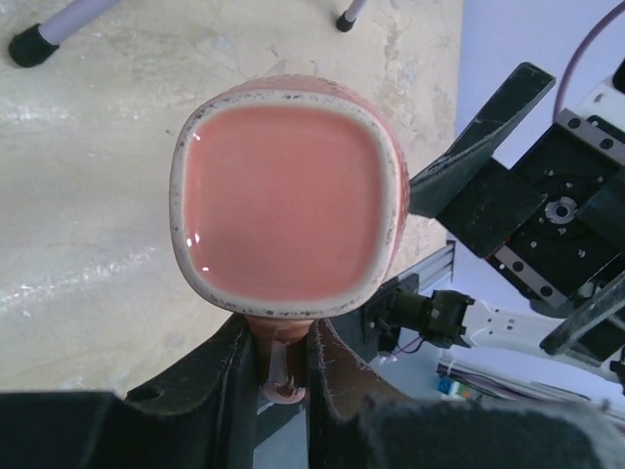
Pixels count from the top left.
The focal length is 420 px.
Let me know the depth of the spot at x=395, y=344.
77.9 centimeters

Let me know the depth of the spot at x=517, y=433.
3.1 centimeters

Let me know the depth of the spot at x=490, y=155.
24.4 centimeters

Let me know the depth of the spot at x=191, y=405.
6.0 centimeters

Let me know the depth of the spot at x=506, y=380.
93.5 centimeters

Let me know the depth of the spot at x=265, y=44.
43.4 centimeters

